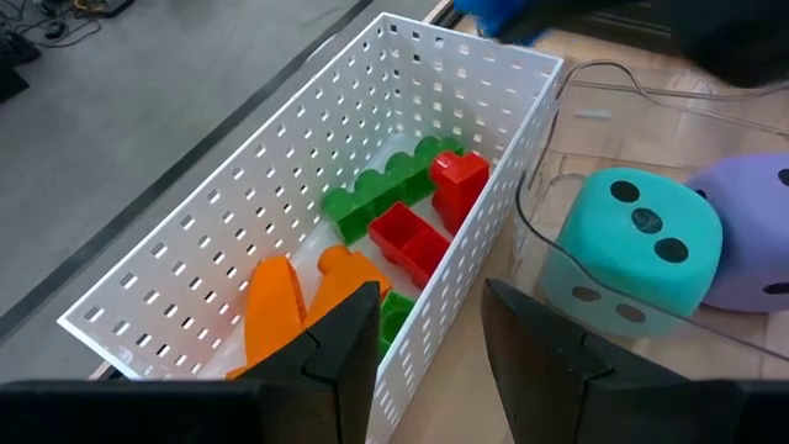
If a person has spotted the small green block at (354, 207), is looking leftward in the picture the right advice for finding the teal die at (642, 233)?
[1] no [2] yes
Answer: 1
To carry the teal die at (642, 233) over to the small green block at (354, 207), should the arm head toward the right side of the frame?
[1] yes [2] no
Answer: 2
